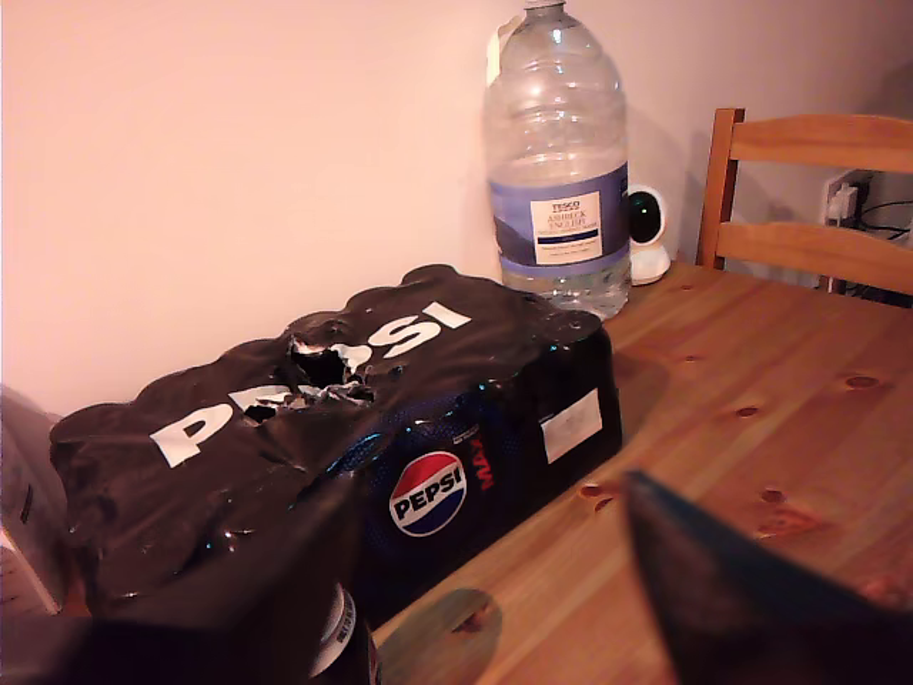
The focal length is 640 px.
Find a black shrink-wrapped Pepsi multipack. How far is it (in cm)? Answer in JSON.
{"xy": [464, 393], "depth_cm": 44.1}
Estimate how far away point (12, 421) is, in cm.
51.1
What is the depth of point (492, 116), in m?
0.656
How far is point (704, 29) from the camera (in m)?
0.898
